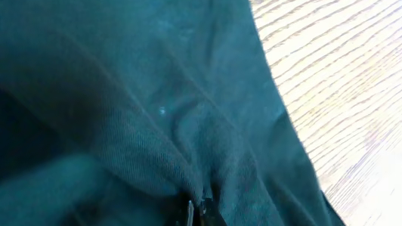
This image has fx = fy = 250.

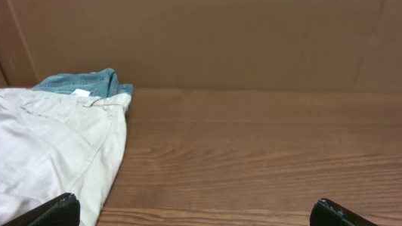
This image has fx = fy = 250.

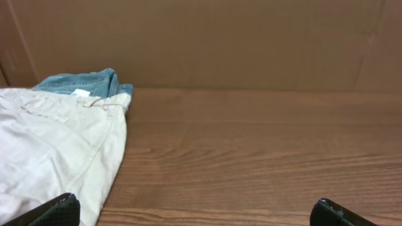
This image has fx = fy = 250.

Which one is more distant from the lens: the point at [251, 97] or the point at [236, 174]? The point at [251, 97]
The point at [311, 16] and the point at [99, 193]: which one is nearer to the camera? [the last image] The point at [99, 193]
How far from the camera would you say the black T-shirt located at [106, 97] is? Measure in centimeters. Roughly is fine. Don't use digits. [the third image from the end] Eleven centimetres
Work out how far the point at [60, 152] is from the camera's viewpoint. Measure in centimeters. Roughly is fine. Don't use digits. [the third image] Thirty-four centimetres
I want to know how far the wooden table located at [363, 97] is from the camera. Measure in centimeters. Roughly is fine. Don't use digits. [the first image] Twenty-five centimetres
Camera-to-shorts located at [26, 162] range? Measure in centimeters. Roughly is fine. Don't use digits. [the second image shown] Thirty-two centimetres
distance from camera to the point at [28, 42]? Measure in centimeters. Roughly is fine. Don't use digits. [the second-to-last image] Sixty centimetres
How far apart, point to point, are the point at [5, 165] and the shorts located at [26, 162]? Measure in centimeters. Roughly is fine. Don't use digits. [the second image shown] Two centimetres
